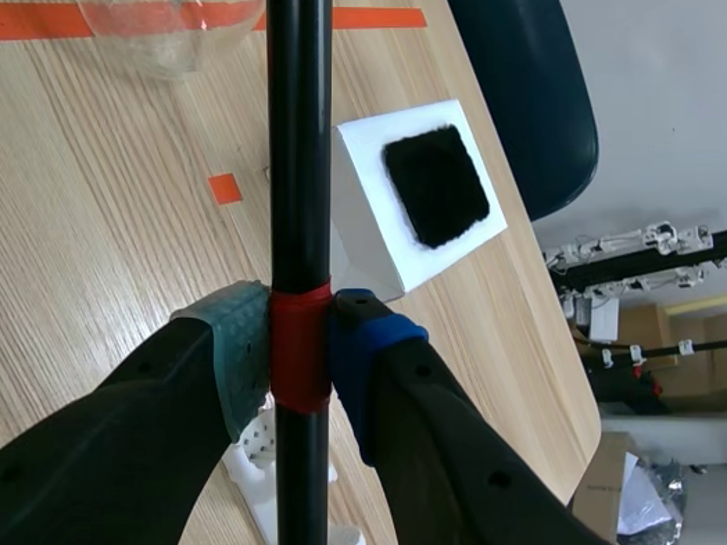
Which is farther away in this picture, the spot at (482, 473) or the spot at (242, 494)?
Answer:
The spot at (242, 494)
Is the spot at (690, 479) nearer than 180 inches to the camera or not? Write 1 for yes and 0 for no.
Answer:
1
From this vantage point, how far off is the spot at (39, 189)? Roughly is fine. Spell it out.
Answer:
Eleven inches
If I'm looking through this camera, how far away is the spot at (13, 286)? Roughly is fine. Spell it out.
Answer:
Ten inches
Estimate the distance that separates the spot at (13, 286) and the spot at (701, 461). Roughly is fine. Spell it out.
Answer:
Ninety-seven inches
